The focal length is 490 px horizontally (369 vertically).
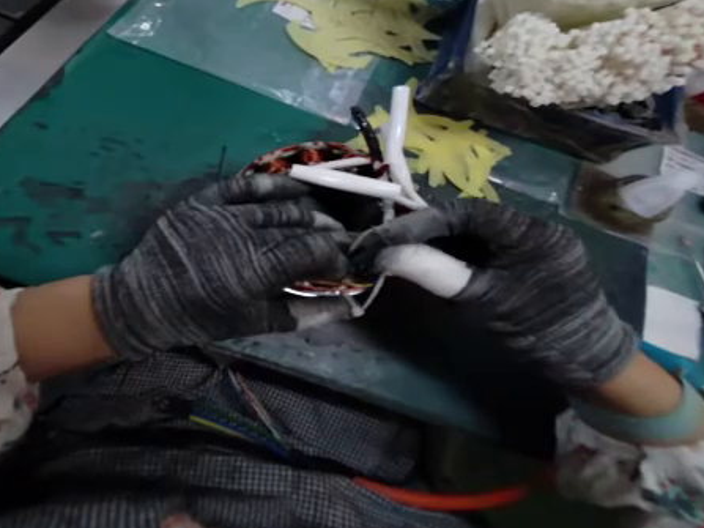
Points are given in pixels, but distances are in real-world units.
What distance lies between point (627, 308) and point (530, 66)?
26.8cm

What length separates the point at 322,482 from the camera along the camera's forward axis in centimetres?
40.1

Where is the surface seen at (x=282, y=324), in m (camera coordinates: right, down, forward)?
(-0.037, 0.039, 0.269)

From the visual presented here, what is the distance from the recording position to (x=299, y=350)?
0.34m

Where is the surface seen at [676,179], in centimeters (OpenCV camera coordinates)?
(25.1, -9.1, 41.4)

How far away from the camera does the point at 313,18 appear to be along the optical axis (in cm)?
36.6

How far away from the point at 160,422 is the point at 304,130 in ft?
1.11

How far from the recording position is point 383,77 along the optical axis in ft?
1.27

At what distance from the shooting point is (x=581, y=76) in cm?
29.6

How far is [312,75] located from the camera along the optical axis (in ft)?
1.19

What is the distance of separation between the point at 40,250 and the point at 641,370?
13.13 inches

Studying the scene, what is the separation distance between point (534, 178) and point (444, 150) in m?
0.09

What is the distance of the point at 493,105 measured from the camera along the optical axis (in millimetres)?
394

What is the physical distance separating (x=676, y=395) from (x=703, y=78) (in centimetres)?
37.4

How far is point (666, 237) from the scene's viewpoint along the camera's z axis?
46.4cm

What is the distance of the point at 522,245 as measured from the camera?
0.24 meters

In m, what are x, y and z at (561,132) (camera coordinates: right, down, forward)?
(0.171, -0.144, 0.410)
